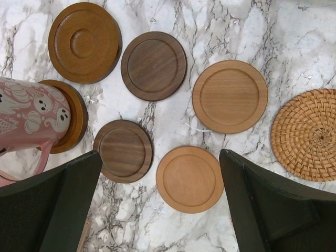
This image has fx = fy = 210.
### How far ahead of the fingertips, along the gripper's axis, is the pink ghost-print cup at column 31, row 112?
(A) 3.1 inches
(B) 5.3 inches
A

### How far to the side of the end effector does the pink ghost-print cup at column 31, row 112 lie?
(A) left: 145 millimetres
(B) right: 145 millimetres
A

